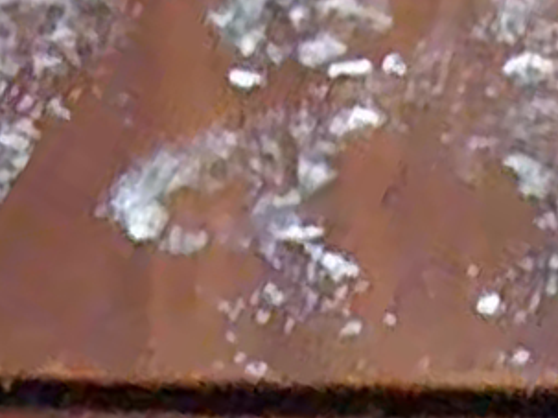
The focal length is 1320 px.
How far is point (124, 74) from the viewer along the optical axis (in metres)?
0.411

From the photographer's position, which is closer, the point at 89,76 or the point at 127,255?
the point at 127,255

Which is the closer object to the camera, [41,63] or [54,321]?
[54,321]

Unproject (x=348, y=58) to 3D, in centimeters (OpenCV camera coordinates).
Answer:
(2.2, -4.7, 40.9)

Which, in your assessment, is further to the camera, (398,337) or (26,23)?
(26,23)

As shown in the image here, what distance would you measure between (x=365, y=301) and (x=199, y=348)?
0.042 m

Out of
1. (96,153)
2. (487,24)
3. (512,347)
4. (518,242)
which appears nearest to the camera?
(512,347)

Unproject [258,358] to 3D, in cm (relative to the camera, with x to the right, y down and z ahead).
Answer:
(-0.5, 3.5, 30.7)

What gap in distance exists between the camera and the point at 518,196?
0.348 m

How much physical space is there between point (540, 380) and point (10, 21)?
0.765 ft

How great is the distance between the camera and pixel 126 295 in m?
0.329

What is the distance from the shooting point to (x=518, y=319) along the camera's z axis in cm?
30.9

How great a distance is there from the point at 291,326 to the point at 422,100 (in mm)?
102

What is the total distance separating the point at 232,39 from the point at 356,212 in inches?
3.86

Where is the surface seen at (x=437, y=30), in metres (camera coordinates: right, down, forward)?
(0.051, -0.057, 0.420)

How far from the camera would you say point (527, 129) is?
0.372 meters

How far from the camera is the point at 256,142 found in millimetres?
377

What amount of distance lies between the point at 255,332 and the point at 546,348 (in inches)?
2.69

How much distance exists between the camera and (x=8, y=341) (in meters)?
0.318

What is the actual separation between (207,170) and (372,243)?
2.24 inches

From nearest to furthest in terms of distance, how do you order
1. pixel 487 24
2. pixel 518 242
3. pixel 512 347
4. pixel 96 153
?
pixel 512 347
pixel 518 242
pixel 96 153
pixel 487 24

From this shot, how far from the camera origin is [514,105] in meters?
0.381

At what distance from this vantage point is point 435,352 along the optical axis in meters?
0.304
